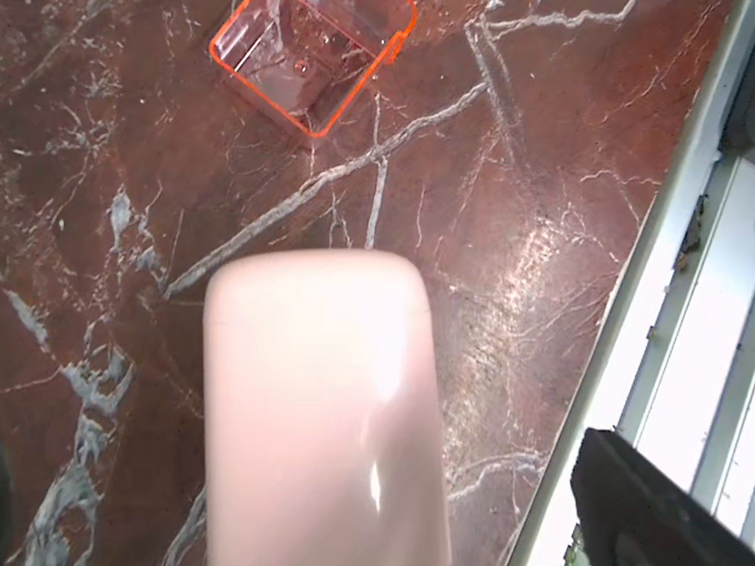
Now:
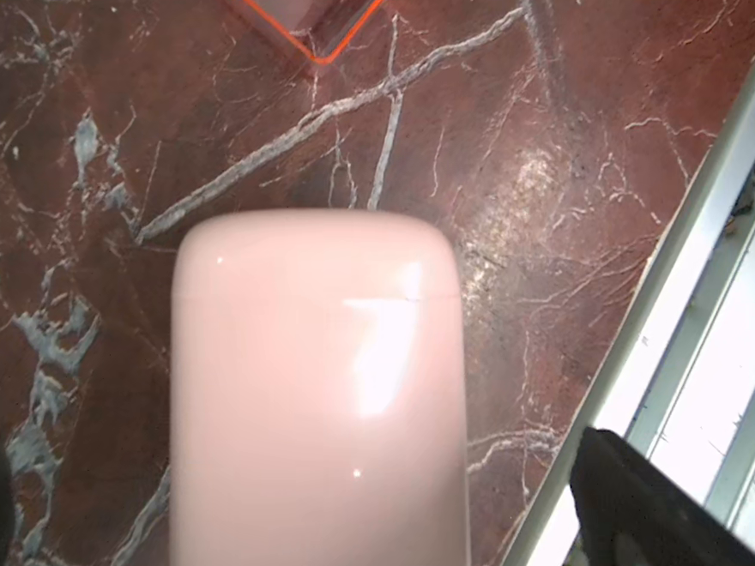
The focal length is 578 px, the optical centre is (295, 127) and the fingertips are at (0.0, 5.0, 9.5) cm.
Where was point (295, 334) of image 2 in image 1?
[302, 344]
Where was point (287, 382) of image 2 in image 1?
[297, 383]
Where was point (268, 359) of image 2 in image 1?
[281, 365]
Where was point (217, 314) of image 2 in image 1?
[238, 332]
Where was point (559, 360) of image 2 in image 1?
[539, 388]
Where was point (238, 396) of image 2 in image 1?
[259, 396]
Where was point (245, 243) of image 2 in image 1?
[258, 275]
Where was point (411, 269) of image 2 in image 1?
[396, 289]
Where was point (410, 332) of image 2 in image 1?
[398, 341]
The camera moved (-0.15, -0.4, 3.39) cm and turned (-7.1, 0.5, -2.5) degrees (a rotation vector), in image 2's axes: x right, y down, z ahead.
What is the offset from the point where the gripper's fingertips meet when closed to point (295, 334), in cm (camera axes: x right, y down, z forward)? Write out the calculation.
Same point in image 1: (302, 344)
Lens distortion: small
Corrected for the turn = (302, 344) rotated by (7.1, -0.5, 2.5) degrees = (289, 266)
Parallax in y = 266 − 334 = -68 px
Pixels from centre = 266 − 127 = 139 px
Depth = (focal length × move down − pixels from centre × move ahead) / parallax = (578 × (-0.4) − 139 × 3.39) / (-68) = (-231.2 − 471.21) / (-68) = -702.41 / (-68) = 10.3 cm
Right of the camera ≈ 0.0 cm
Down from the camera ≈ 3.5 cm
From the fingertips = (right, down, depth) − fingertips = (0.0, 3.5, 10.3) − (0.0, 5.0, 9.5) = (0.0, -1.5, 0.8) cm
Between the fingers? maybe
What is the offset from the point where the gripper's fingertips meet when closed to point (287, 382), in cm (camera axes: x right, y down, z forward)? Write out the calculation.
Same point in image 1: (297, 383)
Lens distortion: small
Corrected for the turn = (297, 383) rotated by (7.1, -0.5, 2.5) degrees = (283, 301)
Parallax in y = 301 − 382 = -81 px
Pixels from centre = 301 − 127 = 174 px
Depth = (focal length × move down − pixels from centre × move ahead) / parallax = (578 × (-0.4) − 174 × 3.39) / (-81) = (-231.2 − 589.86) / (-81) = -821.06 / (-81) = 10.1 cm
Right of the camera ≈ -0.1 cm
Down from the camera ≈ 4.2 cm
From the fingertips = (right, down, depth) − fingertips = (-0.1, 4.2, 10.1) − (0.0, 5.0, 9.5) = (-0.1, -0.8, 0.6) cm
Between the fingers? maybe
